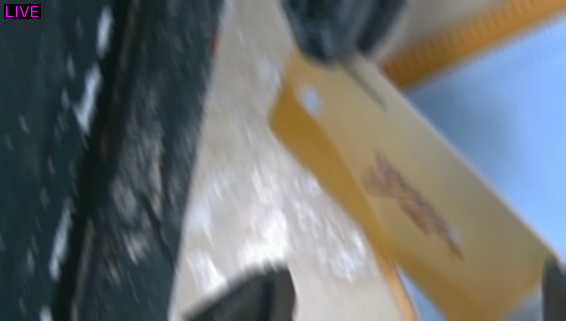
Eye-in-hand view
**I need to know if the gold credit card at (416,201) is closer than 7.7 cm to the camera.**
no

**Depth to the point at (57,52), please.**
24.5 cm

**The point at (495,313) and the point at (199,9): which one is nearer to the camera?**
the point at (495,313)

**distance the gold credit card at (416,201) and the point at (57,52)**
13.1 cm

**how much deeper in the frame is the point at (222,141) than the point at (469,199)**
6.8 cm

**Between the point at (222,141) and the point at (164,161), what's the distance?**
3.3 cm

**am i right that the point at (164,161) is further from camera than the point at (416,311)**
yes

